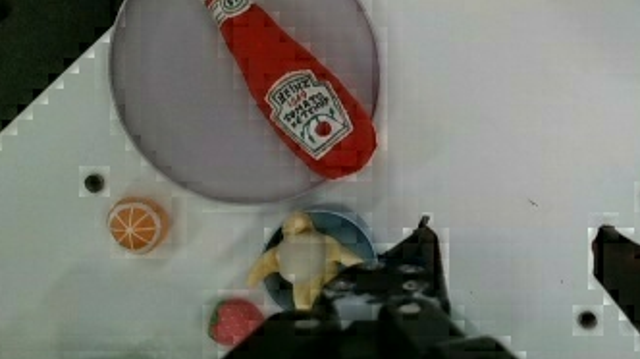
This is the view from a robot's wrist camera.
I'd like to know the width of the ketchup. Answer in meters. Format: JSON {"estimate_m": 0.056}
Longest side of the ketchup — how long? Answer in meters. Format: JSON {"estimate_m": 0.196}
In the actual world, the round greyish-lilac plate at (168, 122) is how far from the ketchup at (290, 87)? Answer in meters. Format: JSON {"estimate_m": 0.141}
